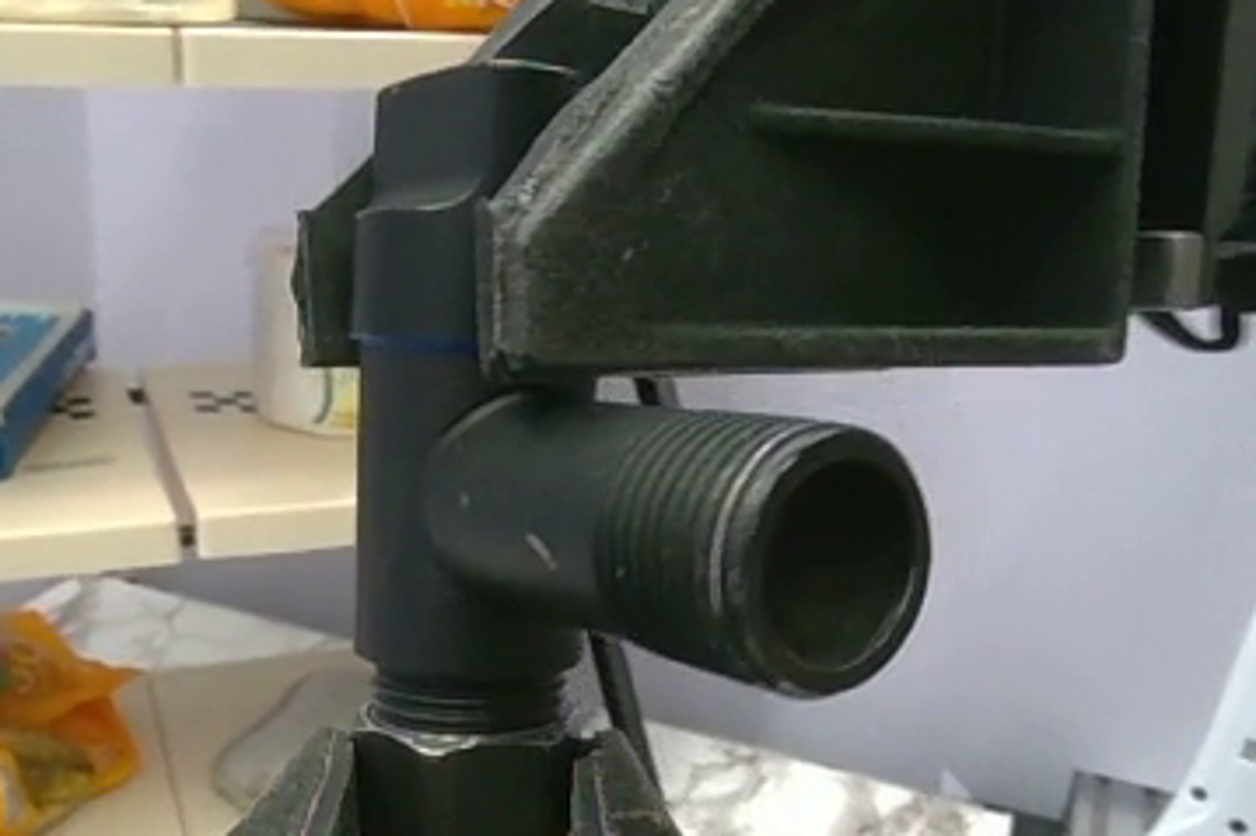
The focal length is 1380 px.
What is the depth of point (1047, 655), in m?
0.854
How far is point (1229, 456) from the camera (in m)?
0.768
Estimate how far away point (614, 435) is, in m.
0.109
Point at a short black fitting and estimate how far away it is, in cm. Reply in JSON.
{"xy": [750, 543], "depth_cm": 9.2}
